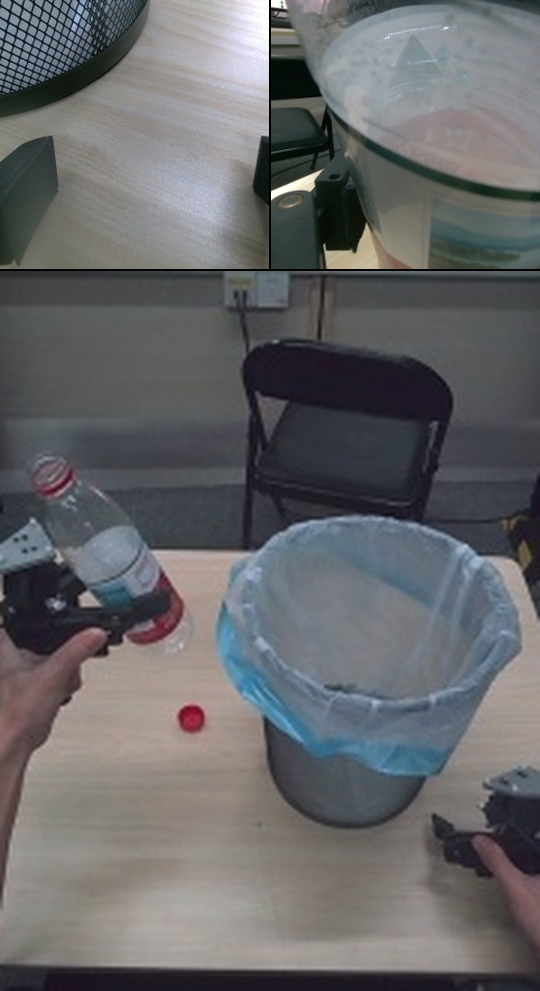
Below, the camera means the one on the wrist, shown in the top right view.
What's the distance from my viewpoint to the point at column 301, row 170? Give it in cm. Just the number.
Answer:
153.0
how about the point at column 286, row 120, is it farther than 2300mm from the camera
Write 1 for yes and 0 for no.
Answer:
0
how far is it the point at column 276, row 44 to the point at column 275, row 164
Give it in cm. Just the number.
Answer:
69.2
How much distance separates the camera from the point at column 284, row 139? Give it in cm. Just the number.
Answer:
101.2
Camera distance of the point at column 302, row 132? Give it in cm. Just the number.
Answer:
108.1
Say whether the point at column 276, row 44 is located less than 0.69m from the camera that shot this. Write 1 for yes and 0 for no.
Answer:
0
